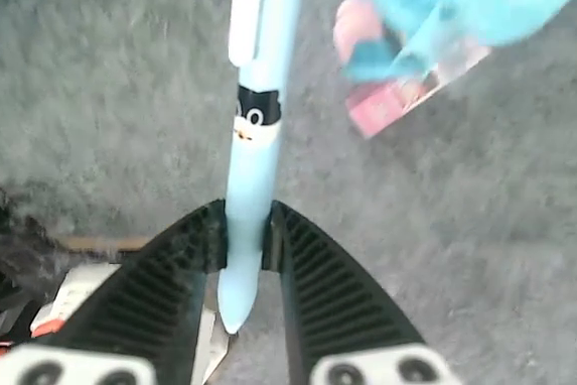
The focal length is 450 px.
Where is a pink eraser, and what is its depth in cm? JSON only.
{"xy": [375, 105], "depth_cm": 18.9}
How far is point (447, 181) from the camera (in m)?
0.221
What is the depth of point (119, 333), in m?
0.083
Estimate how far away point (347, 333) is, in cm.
8.6
